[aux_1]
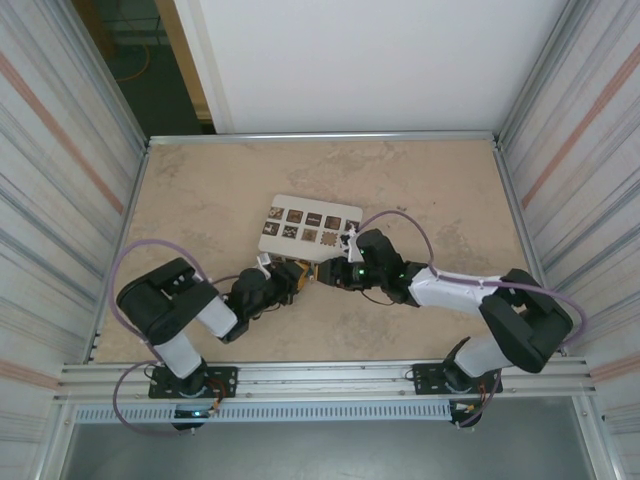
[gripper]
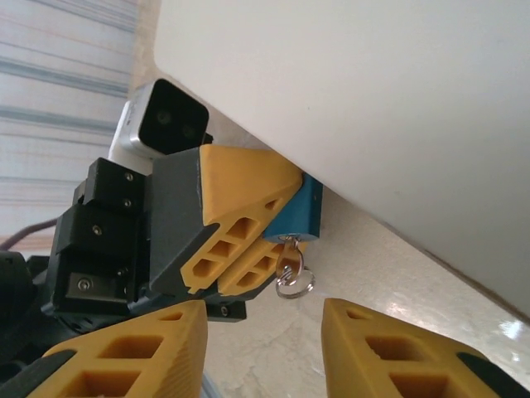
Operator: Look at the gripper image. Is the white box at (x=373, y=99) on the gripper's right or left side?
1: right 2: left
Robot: 1
